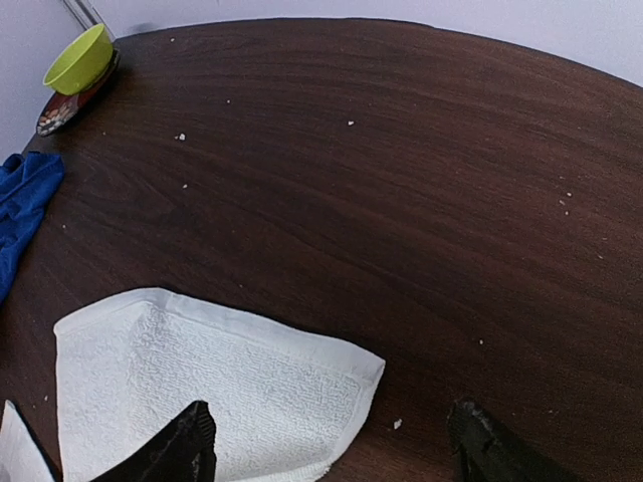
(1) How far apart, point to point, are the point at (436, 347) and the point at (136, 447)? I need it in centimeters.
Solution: 17.6 centimeters.
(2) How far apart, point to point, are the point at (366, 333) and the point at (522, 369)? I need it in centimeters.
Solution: 7.7 centimeters.
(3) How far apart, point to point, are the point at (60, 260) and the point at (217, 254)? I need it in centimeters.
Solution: 16.9 centimeters.
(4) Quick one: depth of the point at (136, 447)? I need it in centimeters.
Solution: 15.1 centimeters.
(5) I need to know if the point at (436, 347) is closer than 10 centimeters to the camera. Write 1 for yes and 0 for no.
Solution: 0
